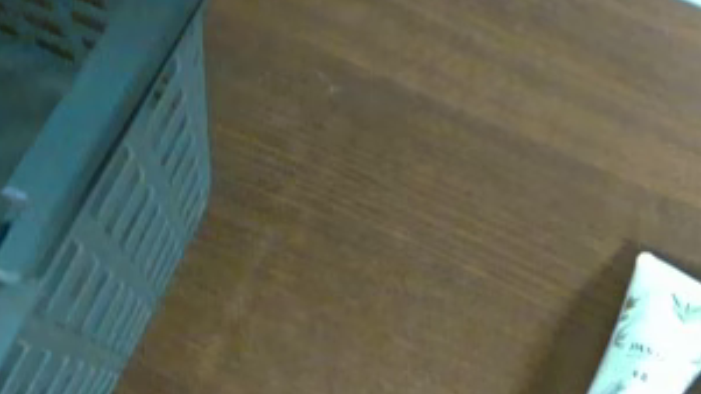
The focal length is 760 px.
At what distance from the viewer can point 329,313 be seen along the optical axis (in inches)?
18.33

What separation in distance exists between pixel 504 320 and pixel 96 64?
0.33 metres

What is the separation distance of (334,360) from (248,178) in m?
0.13

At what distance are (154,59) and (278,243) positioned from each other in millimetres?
288

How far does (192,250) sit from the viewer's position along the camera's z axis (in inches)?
18.79

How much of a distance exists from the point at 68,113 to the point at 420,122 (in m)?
0.34

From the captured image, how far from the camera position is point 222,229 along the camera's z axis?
483 millimetres

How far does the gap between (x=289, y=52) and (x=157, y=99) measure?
0.26 m

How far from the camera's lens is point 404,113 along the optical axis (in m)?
0.51

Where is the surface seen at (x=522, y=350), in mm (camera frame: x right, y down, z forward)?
(108, 96, 460)

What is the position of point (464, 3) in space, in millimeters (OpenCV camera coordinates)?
(81, -135, 542)

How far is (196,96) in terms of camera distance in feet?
1.07

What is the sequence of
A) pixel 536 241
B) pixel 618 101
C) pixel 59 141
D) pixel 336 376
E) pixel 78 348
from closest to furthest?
pixel 59 141 < pixel 78 348 < pixel 336 376 < pixel 536 241 < pixel 618 101

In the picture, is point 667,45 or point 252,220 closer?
point 252,220

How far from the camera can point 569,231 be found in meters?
0.49

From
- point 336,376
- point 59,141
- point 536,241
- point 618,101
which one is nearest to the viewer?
point 59,141

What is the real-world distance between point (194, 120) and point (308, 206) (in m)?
0.16

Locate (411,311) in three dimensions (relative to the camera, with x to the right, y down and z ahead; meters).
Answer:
(0.038, 0.072, 0.467)

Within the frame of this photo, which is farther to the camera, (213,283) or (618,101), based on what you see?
(618,101)

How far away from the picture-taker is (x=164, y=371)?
452 millimetres

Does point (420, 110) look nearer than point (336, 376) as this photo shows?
No

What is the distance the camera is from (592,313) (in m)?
0.47

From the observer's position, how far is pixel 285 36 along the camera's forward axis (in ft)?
1.74
